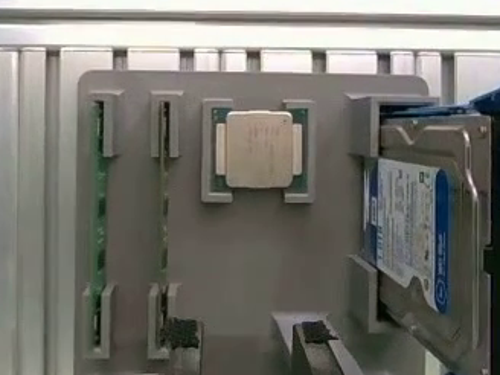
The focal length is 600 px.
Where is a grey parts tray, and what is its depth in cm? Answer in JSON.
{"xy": [255, 253], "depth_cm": 35.2}
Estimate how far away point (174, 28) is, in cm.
36.3
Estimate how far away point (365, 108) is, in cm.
33.2
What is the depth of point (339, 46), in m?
0.365
